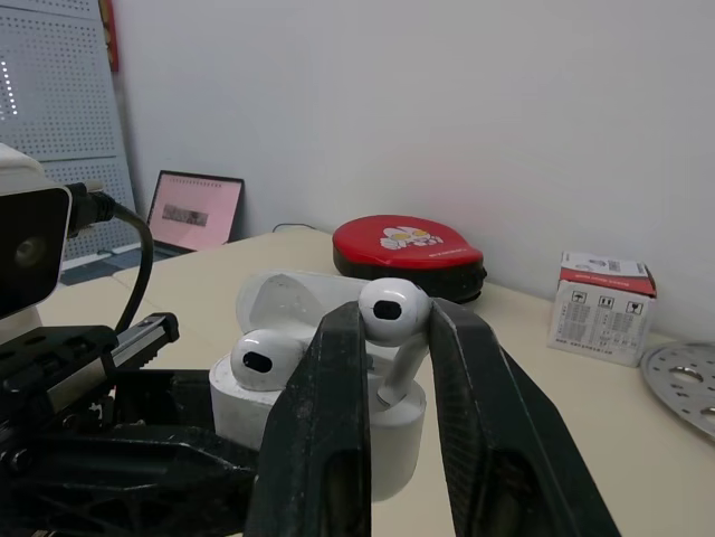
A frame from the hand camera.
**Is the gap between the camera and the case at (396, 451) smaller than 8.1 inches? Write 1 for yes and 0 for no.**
1

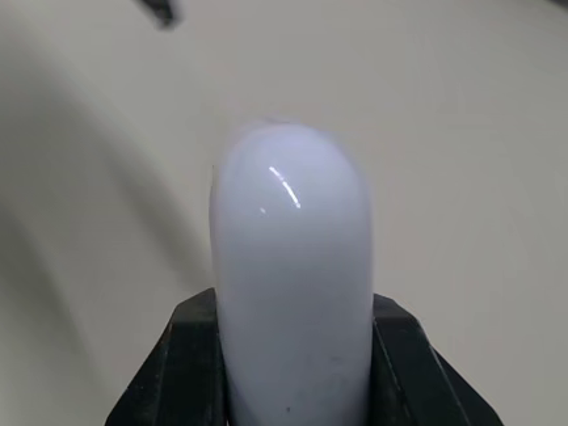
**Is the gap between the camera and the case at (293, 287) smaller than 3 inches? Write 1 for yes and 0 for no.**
1

